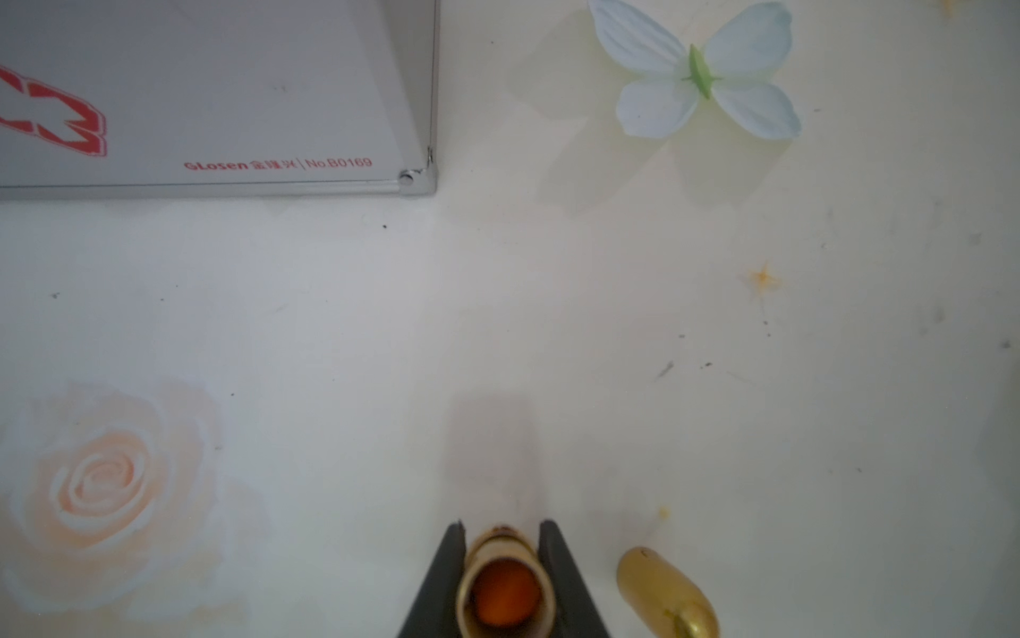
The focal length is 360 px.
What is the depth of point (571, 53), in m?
0.184
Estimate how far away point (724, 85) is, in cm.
18.0
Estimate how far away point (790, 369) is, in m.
0.147
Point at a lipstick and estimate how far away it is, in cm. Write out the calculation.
Position in the image: (505, 590)
Opposite edges: (460, 581), (550, 581)
Size in the image = 550 − 460 = 90 px
Actual size ≈ 1.7 cm
Distance = focal length × actual size / size in the image = 360 × 1.7 / 90 = 6.8 cm
